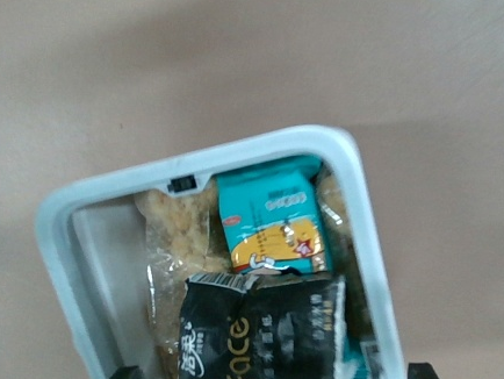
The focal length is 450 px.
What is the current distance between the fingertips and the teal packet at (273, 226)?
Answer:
It's 69 mm.
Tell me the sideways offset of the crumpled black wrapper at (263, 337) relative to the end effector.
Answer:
My estimate is 7 mm left.
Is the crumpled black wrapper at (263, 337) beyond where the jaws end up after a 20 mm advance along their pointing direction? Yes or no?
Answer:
yes
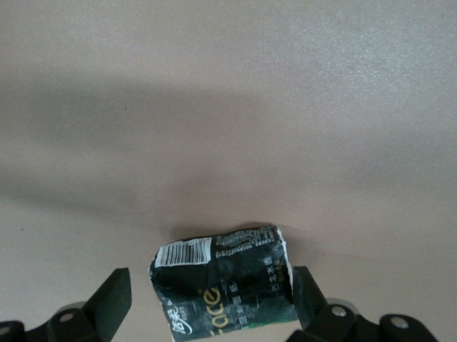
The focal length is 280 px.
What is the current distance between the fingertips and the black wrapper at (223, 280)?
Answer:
It's 30 mm.
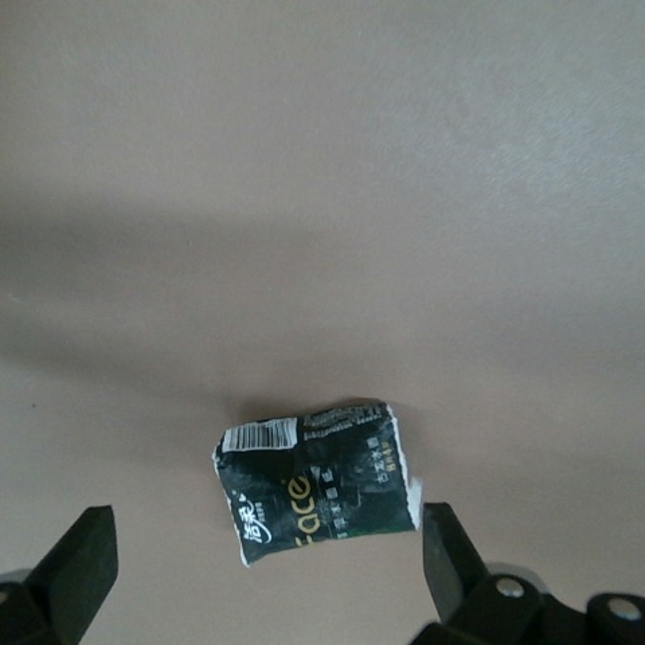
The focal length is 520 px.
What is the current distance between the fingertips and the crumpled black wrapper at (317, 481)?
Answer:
It's 34 mm.
